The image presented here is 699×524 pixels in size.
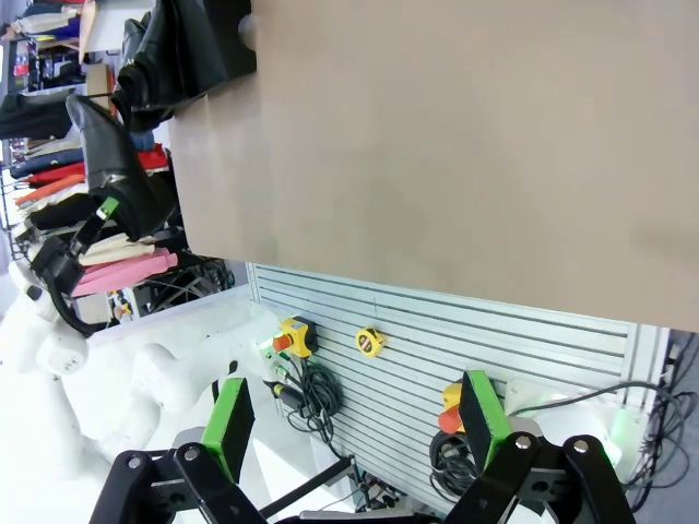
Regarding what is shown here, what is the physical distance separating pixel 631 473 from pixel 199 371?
3.032 ft

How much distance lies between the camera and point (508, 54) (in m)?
0.33

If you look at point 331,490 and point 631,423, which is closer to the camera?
point 631,423

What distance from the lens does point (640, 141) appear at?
267 mm

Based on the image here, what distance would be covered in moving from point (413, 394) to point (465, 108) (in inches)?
22.71

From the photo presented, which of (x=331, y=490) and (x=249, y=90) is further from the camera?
(x=331, y=490)

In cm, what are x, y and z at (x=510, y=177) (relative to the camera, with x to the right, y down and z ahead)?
(16.6, -9.5, 37.6)

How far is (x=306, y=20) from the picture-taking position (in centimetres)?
51.4

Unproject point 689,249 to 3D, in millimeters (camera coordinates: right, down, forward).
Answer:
(301, -18, 255)

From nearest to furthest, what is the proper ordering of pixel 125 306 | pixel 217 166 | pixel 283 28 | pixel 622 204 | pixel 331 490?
pixel 622 204 → pixel 283 28 → pixel 217 166 → pixel 331 490 → pixel 125 306

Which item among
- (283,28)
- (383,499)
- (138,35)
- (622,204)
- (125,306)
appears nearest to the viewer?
(622,204)

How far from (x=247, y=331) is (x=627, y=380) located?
0.88 m

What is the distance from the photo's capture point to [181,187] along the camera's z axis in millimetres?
1026

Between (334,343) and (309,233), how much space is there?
36.5 cm

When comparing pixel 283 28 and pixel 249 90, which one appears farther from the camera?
pixel 249 90

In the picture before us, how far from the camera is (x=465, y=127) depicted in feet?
1.30

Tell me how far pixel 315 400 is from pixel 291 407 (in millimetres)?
132

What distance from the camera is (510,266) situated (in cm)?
40.5

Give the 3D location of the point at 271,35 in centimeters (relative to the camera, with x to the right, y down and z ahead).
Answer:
(-13.2, -39.9, 58.1)

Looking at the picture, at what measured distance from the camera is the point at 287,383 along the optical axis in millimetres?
1128

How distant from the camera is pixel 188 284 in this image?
3643mm

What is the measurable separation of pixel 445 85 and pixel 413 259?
0.721 ft

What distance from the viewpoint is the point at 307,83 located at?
55.2cm
